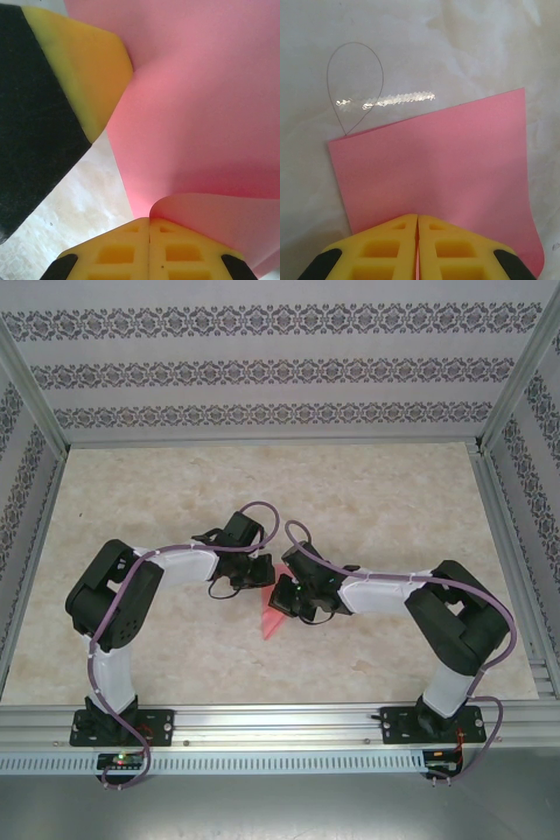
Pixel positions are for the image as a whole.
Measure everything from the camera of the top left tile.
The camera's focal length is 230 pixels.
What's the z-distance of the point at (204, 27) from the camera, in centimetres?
That's 7.0 cm.
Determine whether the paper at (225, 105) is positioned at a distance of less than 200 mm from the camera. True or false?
true
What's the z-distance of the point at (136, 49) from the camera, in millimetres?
About 88 mm.
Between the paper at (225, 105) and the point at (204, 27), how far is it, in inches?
Straight line: 1.0 in.
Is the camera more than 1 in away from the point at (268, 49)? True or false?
true
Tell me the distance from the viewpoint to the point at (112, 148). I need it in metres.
I'd estimate 0.115 m.
